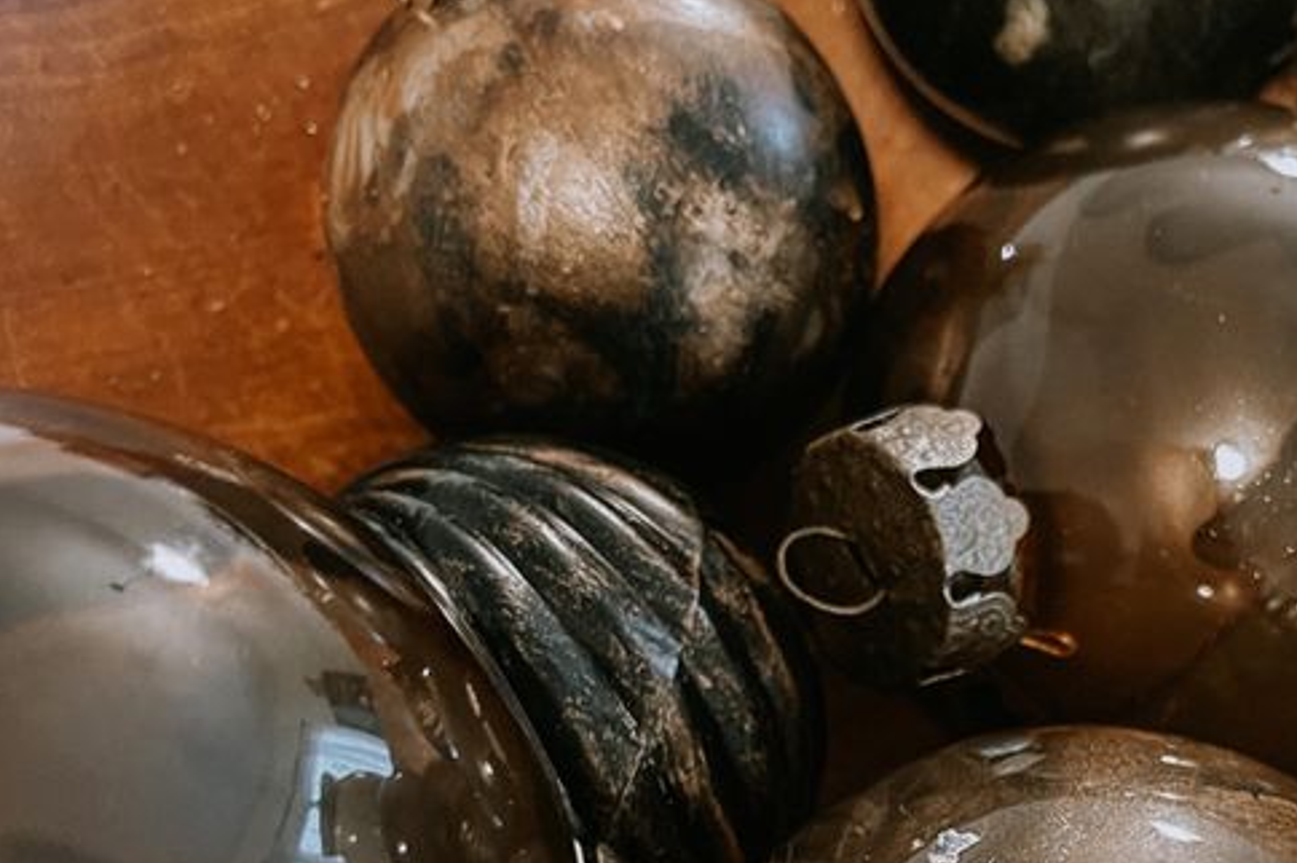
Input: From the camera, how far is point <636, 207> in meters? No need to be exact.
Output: 0.39 m.
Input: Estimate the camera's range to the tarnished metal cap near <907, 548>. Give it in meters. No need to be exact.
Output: 0.37 m.
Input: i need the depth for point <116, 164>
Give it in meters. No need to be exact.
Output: 0.43 m.
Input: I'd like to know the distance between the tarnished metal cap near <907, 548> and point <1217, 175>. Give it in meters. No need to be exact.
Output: 0.04 m.
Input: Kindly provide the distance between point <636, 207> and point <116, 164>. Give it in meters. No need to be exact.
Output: 0.06 m.
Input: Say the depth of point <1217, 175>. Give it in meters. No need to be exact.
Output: 0.38 m.
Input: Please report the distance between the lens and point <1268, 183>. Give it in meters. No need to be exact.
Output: 0.38 m.
